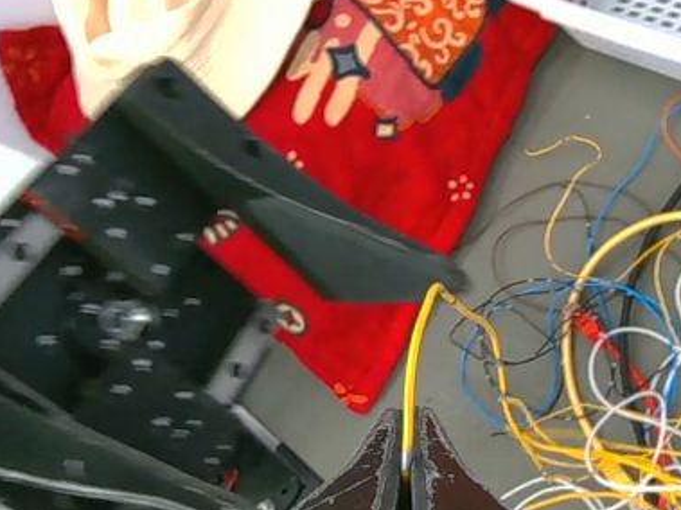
is point (17, 324) nearer to camera compared to point (342, 422)
[a] No [b] Yes
b
Say the depth of point (367, 35).
[a] 341 mm [b] 208 mm [c] 561 mm [d] 126 mm
c
Give the 3D distance separating point (548, 51) and point (367, 35).
[a] 175 mm [b] 248 mm
a
